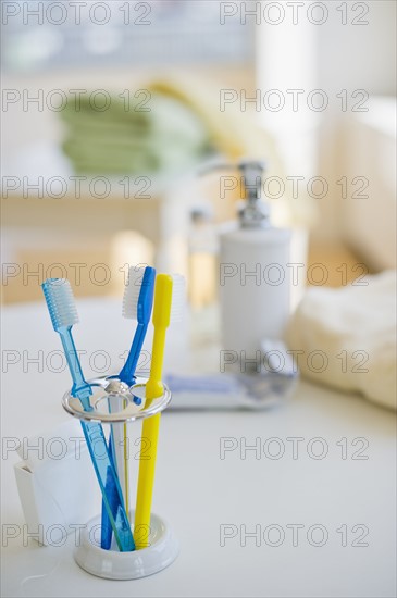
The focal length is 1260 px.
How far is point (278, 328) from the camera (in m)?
1.19
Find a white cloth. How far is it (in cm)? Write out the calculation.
Location: (349, 337)
Edge pixels: (336, 289), (371, 400)
Span in the image = √((371 − 336)² + (400 − 289)²) = 116 px
Actual span ≈ 10.6 cm
Depth = focal length × actual span / span in the image = 1260 × 10.6 / 116 = 115.1 cm
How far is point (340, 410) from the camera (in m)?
1.10
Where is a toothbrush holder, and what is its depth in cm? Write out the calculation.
Location: (158, 524)
Edge pixels: (114, 376), (127, 578)
Span in the image = √((127 − 114)² + (578 − 376)²) = 202 px
Actual span ≈ 13.6 cm
Depth = focal length × actual span / span in the image = 1260 × 13.6 / 202 = 84.8 cm
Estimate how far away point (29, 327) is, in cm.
132.5
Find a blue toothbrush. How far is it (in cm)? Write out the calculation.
Location: (127, 373)
Edge pixels: (108, 545), (143, 269)
Span in the image = √((143 − 108)² + (545 − 269)²) = 278 px
Actual span ≈ 18.4 cm
Depth = focal length × actual span / span in the image = 1260 × 18.4 / 278 = 83.4 cm
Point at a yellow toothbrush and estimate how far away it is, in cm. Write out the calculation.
Location: (156, 389)
Edge pixels: (138, 548), (169, 276)
Span in the image = √((169 − 138)² + (548 − 276)²) = 274 px
Actual span ≈ 18.4 cm
Depth = focal length × actual span / span in the image = 1260 × 18.4 / 274 = 84.6 cm
